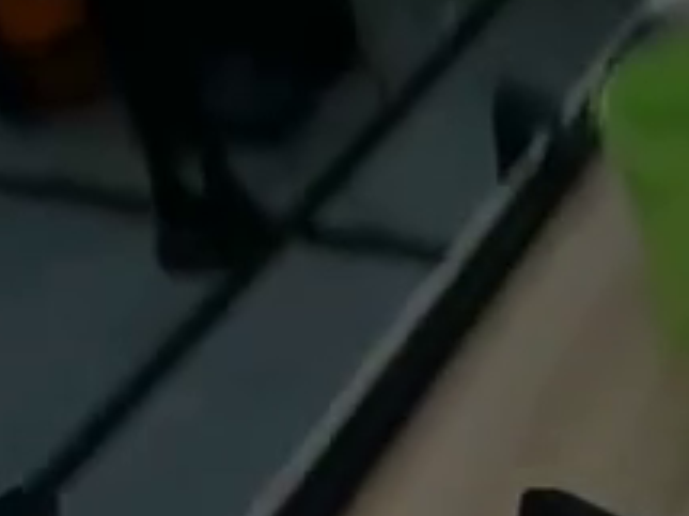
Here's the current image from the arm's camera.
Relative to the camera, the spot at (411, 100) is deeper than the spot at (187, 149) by 0.37 m.
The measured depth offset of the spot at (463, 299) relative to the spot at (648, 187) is 0.10 m.
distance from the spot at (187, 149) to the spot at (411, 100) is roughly 0.62 m
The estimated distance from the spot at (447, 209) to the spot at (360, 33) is 0.92 m.
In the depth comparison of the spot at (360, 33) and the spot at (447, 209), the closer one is the spot at (447, 209).
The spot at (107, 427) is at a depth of 1.86 m.
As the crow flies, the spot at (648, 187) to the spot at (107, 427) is 1.54 m.
